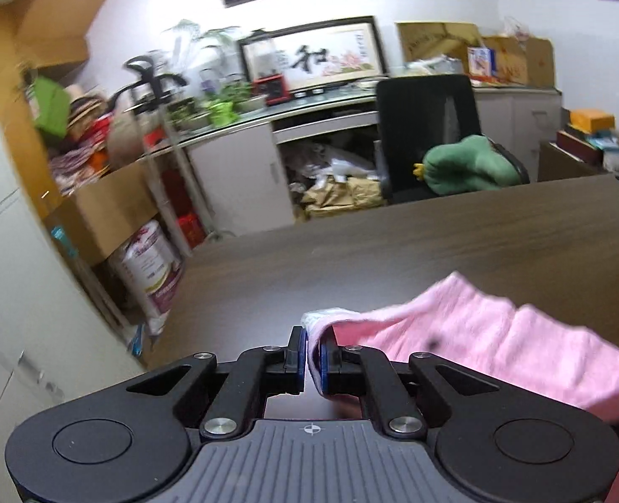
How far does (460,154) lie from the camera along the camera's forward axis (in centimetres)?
107.2

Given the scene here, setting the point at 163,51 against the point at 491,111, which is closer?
the point at 491,111

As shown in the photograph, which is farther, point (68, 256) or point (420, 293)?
point (68, 256)

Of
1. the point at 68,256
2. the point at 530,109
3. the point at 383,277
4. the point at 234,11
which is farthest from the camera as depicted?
the point at 234,11

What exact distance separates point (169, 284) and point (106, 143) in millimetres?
927

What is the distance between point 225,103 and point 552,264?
142.3 cm

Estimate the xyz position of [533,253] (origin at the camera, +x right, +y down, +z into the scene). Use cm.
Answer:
(31.1, 0.1, 35.8)

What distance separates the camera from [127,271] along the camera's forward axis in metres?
1.363

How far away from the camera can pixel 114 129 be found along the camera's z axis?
139.4 centimetres

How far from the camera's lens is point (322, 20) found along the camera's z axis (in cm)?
151.7

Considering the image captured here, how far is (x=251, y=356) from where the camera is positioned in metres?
0.098

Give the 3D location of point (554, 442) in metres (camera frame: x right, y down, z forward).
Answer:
(0.054, 0.042, 0.043)

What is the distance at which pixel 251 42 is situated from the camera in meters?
1.419

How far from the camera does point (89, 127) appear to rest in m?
1.445

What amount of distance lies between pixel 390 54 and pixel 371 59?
134mm

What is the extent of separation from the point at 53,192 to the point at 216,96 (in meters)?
0.994

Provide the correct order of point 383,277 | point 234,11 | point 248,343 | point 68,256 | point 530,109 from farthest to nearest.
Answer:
point 234,11
point 530,109
point 68,256
point 383,277
point 248,343

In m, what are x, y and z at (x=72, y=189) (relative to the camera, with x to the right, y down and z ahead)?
(-1.284, -0.343, 1.323)

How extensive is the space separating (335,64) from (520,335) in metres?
1.859

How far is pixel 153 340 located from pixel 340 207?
1129 millimetres

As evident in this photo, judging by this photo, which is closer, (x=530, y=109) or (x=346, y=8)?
(x=530, y=109)

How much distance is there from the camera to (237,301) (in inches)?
16.39

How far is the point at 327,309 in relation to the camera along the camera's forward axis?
1.213 ft
